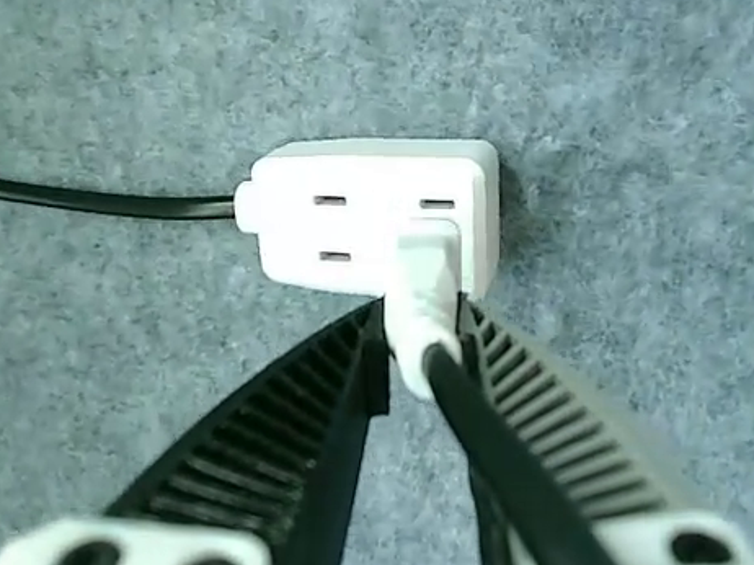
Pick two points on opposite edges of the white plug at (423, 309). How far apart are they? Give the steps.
Physical size ≈ 1.3 cm
Edges: (384, 309), (457, 309)
Size in pixels = 457 - 384 = 73 px
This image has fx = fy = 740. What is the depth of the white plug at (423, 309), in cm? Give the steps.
Depth = focal length * physical size / size in pixels = 740 * 1.3 / 73 = 13.2 cm
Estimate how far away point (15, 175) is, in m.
0.18
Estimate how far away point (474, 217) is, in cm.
14.4
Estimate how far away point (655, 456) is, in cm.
8.8
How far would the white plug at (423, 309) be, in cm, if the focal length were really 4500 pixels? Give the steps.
Depth = focal length * physical size / size in pixels = 4500 * 1.3 / 73 = 80.1 cm
